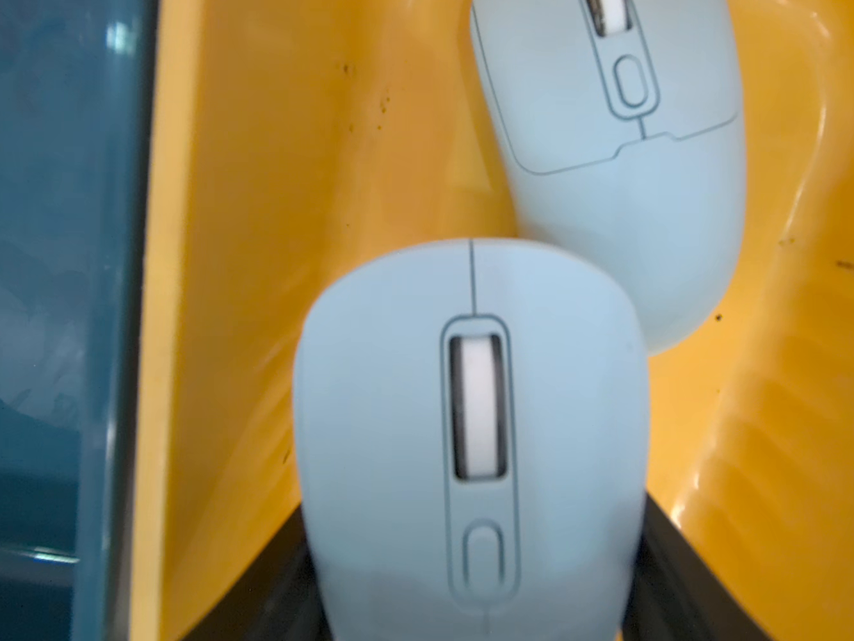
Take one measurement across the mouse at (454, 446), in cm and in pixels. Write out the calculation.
Physical size ≈ 5.4 cm
Endpoints: (295, 446), (648, 446)
Size in the image = 648 − 295 = 353 px
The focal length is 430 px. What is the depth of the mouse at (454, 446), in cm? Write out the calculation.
Depth = focal length × physical size / size in the image = 430 × 5.4 / 353 = 6.6 cm
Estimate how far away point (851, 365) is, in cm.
11.5
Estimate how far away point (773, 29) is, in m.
0.117
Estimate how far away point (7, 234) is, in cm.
12.2
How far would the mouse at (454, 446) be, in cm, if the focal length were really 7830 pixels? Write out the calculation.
Depth = focal length × physical size / size in the image = 7830 × 5.4 / 353 = 119.8 cm
